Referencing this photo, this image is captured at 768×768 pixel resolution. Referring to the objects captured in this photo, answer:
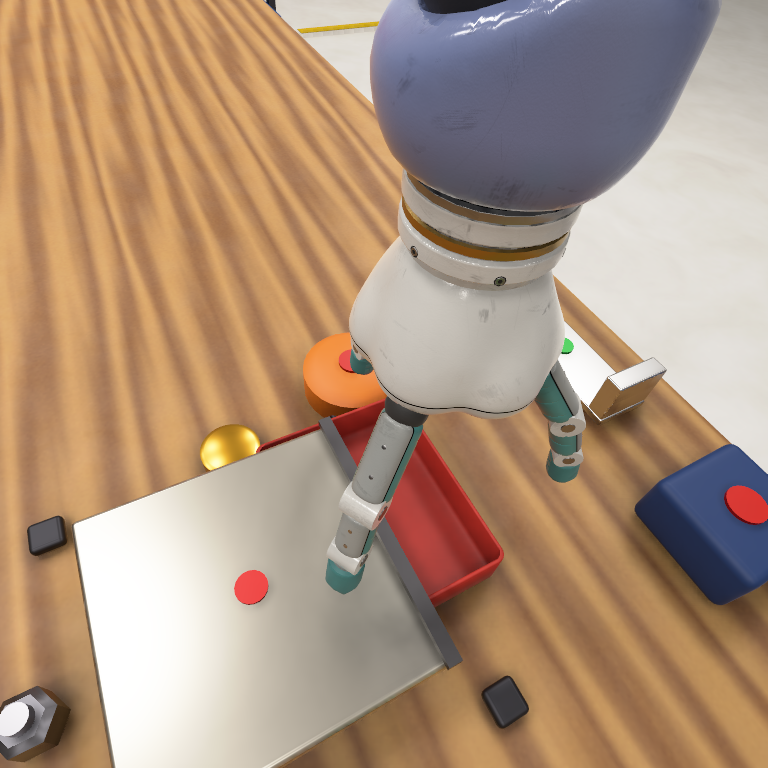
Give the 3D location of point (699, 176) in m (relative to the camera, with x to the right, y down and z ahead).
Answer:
(1.464, -0.963, 2.409)

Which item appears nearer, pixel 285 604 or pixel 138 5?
pixel 285 604

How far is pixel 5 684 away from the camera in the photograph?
324 mm

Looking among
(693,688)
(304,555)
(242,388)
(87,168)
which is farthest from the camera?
(87,168)

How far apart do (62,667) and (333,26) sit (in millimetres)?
3808

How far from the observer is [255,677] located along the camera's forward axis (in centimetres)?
28.4

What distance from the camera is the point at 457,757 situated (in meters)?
0.318

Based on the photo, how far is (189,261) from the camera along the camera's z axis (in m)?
0.588

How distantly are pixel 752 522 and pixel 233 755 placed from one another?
0.367 meters

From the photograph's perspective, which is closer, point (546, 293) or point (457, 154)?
point (457, 154)

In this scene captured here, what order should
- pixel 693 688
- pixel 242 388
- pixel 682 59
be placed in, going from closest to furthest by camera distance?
1. pixel 682 59
2. pixel 693 688
3. pixel 242 388

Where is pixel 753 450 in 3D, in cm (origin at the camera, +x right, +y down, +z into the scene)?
(103.0, 18.5, 144.7)

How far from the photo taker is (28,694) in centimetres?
30.2

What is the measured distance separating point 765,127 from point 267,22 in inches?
116.07

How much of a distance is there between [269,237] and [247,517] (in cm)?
39.1

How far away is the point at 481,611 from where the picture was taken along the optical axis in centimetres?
37.2

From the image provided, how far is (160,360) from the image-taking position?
495 mm

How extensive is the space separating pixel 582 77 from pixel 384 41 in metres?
0.052

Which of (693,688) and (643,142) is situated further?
(693,688)

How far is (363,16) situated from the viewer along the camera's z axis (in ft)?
11.297

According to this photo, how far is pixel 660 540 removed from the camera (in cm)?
40.9

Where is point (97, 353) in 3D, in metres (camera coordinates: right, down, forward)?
(-0.273, -0.029, 0.495)

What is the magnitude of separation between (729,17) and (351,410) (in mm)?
5343
